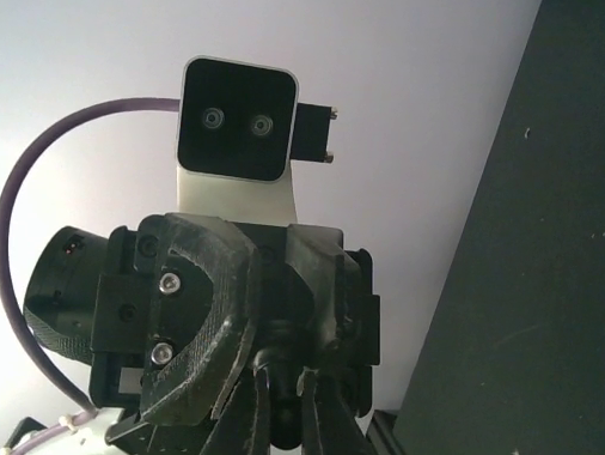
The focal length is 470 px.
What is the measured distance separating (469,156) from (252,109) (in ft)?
2.100

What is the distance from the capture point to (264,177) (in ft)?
0.580

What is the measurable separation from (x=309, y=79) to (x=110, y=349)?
625 millimetres

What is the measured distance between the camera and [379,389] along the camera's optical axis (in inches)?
29.69

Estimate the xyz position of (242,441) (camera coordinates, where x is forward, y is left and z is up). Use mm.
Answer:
(64, 8, -30)

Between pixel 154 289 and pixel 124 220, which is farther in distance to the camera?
pixel 124 220

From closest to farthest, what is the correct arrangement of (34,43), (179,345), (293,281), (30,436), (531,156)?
(179,345)
(293,281)
(30,436)
(531,156)
(34,43)

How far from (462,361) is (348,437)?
0.550m

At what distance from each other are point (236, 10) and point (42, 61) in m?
0.297

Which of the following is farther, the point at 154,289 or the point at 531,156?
the point at 531,156

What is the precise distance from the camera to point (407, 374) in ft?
2.479

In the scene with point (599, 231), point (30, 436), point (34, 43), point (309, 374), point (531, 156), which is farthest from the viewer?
point (34, 43)

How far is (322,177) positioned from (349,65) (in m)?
0.175

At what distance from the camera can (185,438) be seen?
0.844 ft

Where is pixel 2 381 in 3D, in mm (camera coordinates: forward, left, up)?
(692, 469, -241)

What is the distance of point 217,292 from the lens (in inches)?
3.74

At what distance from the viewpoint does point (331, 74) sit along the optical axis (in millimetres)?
717

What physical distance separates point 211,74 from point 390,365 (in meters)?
0.671

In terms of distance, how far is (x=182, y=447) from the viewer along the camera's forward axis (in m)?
0.262

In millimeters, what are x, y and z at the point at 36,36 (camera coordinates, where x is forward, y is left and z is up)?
(667, 393, 282)

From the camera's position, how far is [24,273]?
0.683m

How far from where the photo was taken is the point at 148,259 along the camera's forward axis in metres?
0.163

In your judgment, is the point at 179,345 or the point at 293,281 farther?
the point at 293,281
